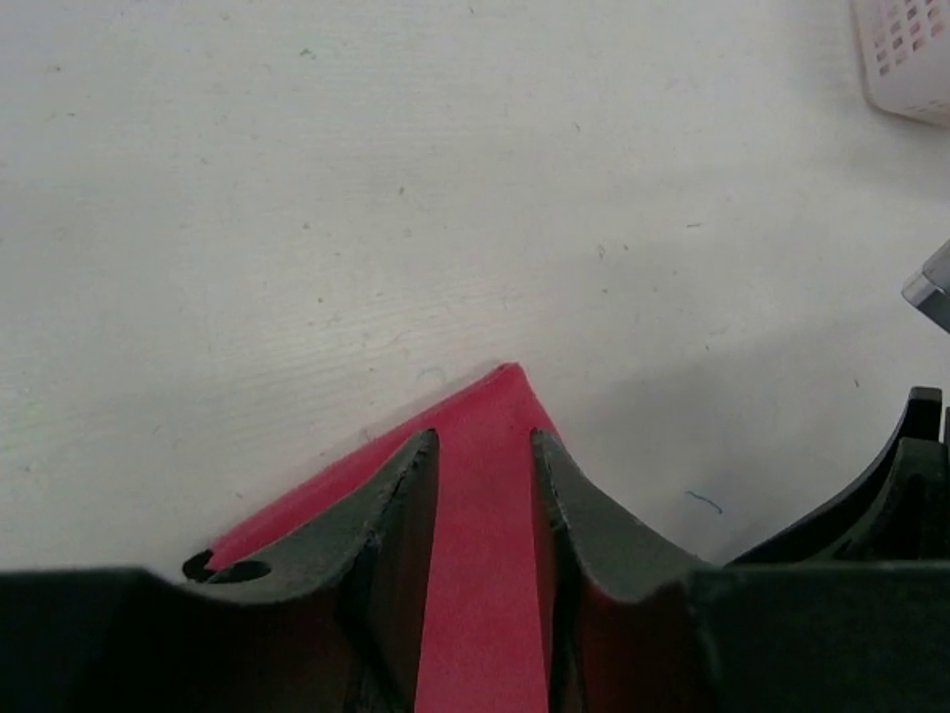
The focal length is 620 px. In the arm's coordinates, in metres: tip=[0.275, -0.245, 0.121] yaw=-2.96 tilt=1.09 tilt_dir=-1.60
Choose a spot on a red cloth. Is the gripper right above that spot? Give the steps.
Red cloth: pixel (486, 637)
Where the gripper would land: (389, 448)
Offset right in the picture ≈ 0.037 m
Offset up in the picture ≈ -0.070 m
Picture right, in the arm's axes = (cos(yaw), sin(yaw)) = (cos(-2.96), sin(-2.96)) = (-0.984, -0.181)
Picture up, in the arm's axes = (-sin(yaw), cos(yaw)) = (0.181, -0.984)
Move = offset right × picture right + offset up × picture up = 0.037 × (-0.984, -0.181) + (-0.070) × (0.181, -0.984) = (-0.049, 0.062) m
New position = tip + move = (0.275, -0.245) + (-0.049, 0.062) = (0.226, -0.183) m
Distance to move = √((-0.049)² + 0.062²) = 0.079 m
Lined up (within 0.02 m)? 0.079 ≥ 0.02, so no
